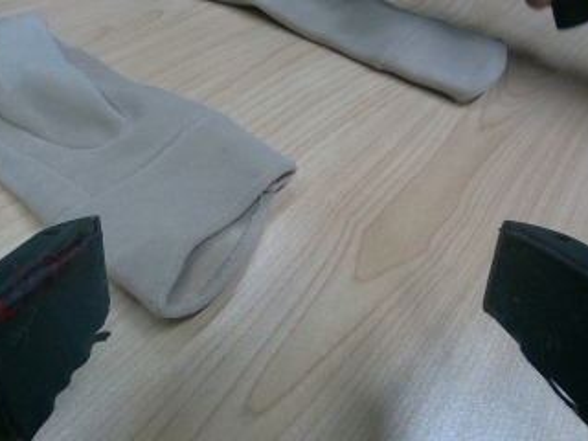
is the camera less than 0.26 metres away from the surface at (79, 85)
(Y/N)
Y.
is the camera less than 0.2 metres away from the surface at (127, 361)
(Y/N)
Y.
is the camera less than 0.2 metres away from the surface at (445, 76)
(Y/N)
N.
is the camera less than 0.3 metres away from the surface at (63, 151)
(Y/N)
Y.
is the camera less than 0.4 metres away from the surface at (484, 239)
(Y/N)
Y.
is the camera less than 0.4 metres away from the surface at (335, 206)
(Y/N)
Y.
